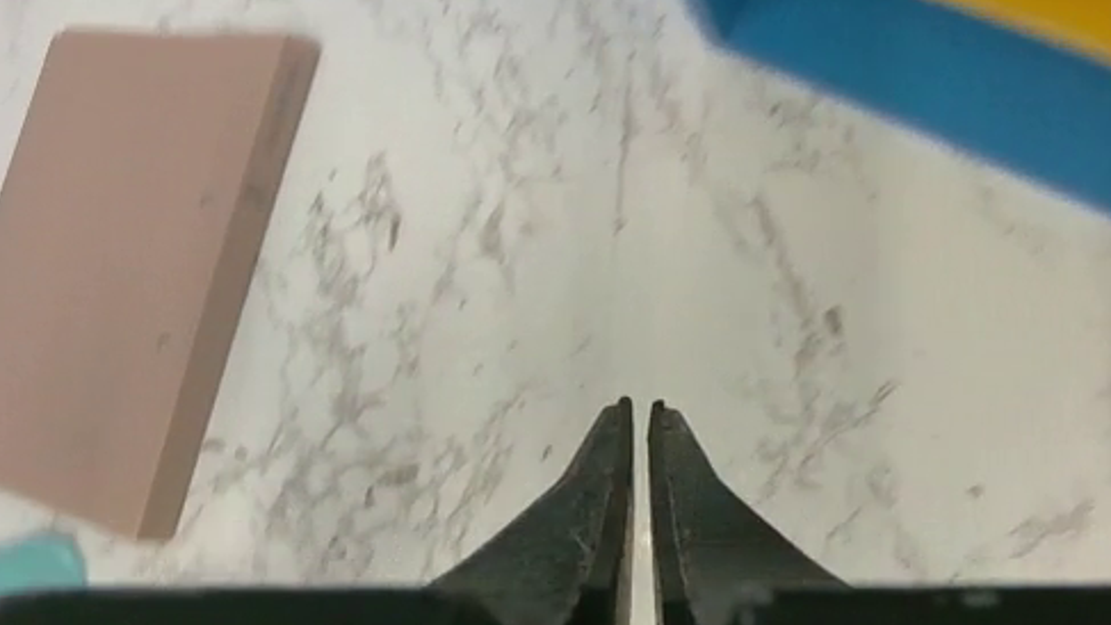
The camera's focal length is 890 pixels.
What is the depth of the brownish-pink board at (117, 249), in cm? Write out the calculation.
Actual size ≈ 30.3 cm
Opposite edges: (41, 501), (183, 36)
Size in pixels = √((183 − 41)² + (501 − 36)²) = 486 px
Depth = focal length × actual size ÷ size in pixels = 890 × 30.3 ÷ 486 = 55.5 cm
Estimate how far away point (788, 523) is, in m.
0.40
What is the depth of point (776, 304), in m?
0.42
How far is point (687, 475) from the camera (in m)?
0.11
